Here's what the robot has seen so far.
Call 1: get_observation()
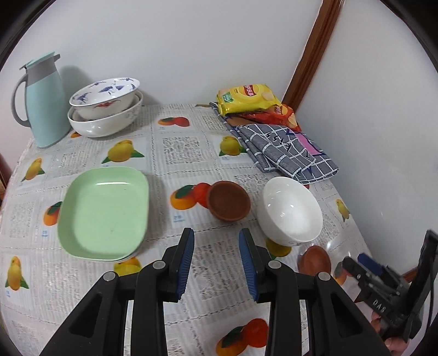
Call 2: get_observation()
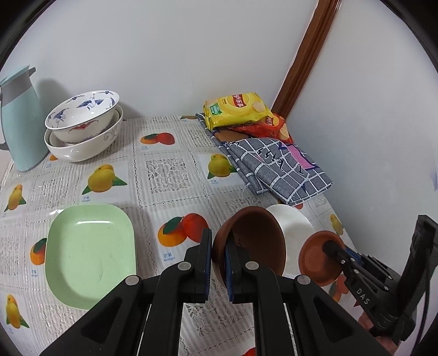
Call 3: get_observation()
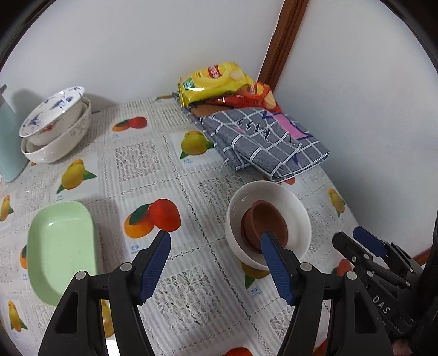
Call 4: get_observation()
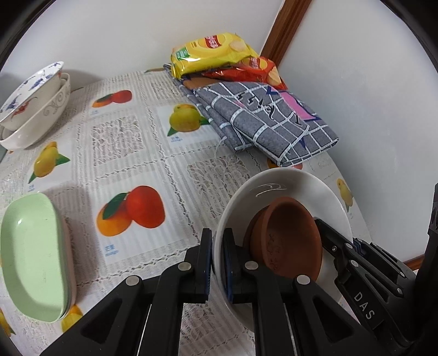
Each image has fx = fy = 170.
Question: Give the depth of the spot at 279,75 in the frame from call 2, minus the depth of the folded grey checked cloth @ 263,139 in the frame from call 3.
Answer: 17.6 centimetres

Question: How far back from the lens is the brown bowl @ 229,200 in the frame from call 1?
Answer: 27.3 centimetres

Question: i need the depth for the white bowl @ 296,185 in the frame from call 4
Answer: 12.9 centimetres

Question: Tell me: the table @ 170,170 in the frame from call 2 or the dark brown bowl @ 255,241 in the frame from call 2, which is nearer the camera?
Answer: the dark brown bowl

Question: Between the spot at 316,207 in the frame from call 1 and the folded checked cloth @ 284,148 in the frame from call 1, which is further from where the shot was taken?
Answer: the folded checked cloth @ 284,148 in the frame from call 1

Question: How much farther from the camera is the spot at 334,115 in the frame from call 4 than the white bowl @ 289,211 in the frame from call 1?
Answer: 7.0 centimetres

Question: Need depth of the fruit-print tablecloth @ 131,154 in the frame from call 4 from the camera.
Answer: 20.4 centimetres

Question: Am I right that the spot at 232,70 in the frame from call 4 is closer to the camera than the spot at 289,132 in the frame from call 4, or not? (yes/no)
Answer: no

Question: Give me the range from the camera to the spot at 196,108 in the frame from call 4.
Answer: 26.6 centimetres

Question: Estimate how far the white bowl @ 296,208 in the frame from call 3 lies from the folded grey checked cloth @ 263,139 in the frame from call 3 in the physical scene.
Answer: 16.6 centimetres

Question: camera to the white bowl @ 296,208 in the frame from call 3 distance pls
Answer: 22.4 centimetres

